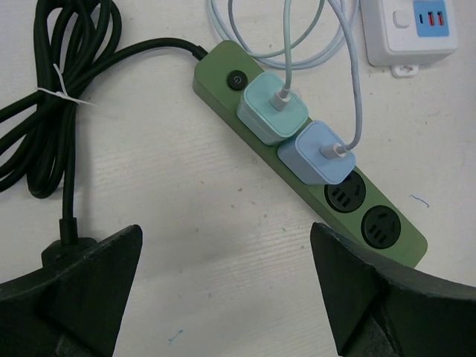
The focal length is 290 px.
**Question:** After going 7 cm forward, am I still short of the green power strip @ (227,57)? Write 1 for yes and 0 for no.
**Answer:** 1

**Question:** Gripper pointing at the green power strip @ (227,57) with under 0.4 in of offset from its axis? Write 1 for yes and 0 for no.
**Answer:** 0

